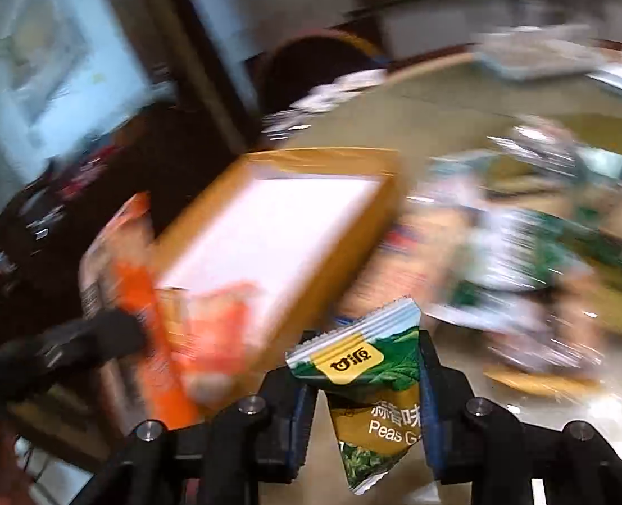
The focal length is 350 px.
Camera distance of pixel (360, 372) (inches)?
3.9 in.
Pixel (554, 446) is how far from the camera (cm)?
5.9 cm.
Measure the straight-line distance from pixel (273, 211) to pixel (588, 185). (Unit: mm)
332 mm.
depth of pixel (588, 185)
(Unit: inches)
8.7 in.
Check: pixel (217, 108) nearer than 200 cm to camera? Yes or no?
Yes.
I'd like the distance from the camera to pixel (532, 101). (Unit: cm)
40.4 cm.
